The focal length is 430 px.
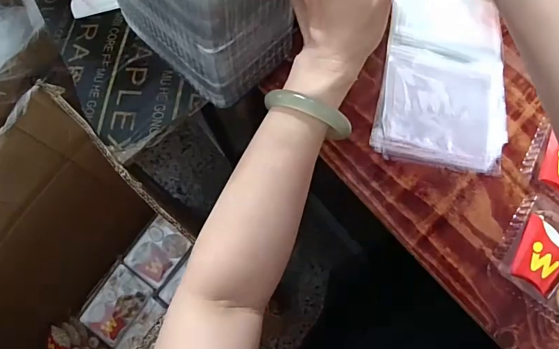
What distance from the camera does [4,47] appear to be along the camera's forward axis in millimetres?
961

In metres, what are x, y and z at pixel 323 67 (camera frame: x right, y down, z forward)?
(0.033, -0.081, 0.312)

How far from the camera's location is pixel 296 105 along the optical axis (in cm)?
32.1

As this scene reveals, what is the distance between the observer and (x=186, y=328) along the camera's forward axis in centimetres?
28.0

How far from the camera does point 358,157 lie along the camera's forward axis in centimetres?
48.1

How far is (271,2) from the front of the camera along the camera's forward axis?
37.2 centimetres

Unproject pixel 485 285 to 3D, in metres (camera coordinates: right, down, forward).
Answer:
(0.230, 0.132, 0.433)

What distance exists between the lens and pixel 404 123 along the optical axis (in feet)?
1.589

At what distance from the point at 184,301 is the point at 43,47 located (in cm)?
77.7

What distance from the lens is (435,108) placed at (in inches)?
19.25

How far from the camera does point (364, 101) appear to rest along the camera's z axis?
493mm

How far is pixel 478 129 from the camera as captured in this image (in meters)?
0.475

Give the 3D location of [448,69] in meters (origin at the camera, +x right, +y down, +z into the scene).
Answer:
(0.214, -0.133, 0.501)
